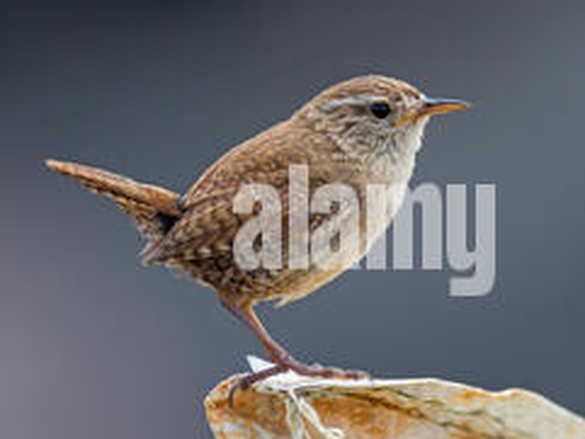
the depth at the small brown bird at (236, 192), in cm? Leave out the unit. 34.5
